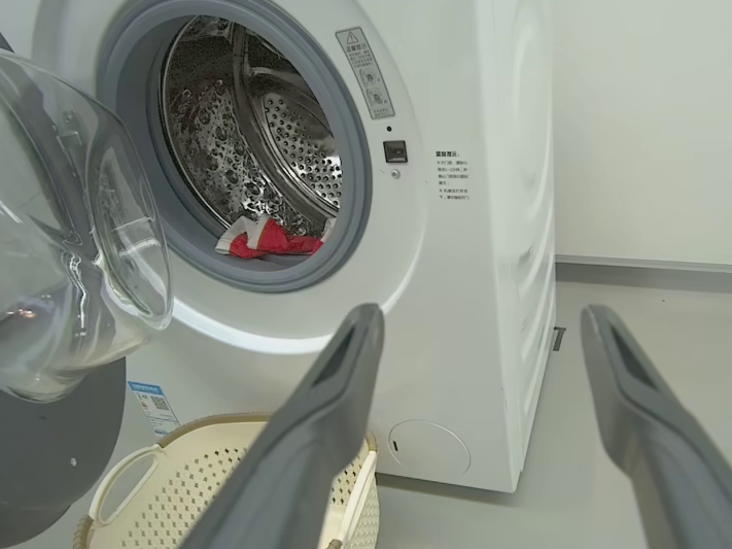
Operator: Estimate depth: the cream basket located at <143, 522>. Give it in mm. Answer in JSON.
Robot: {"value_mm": 611}
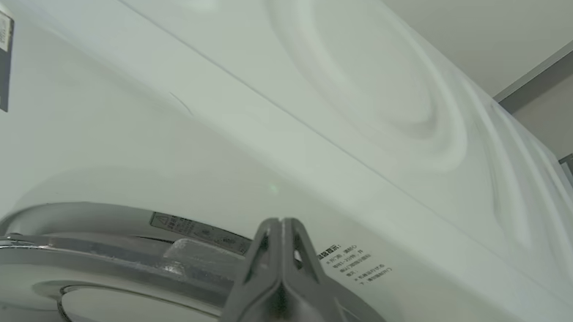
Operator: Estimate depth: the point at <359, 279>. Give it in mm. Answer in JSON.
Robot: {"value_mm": 227}
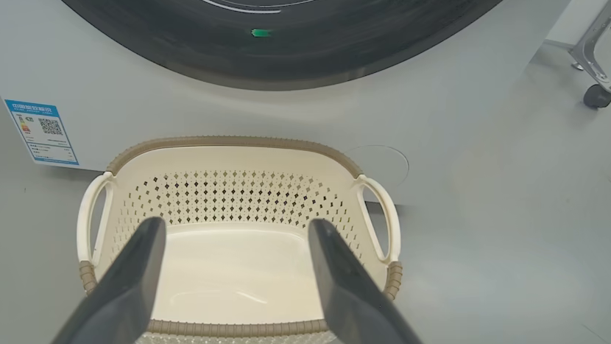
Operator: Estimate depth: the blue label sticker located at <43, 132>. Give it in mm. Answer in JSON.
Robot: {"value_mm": 430}
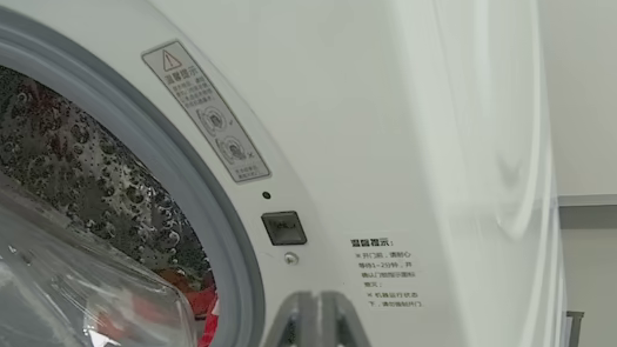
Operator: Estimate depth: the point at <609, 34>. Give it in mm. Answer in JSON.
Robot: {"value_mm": 744}
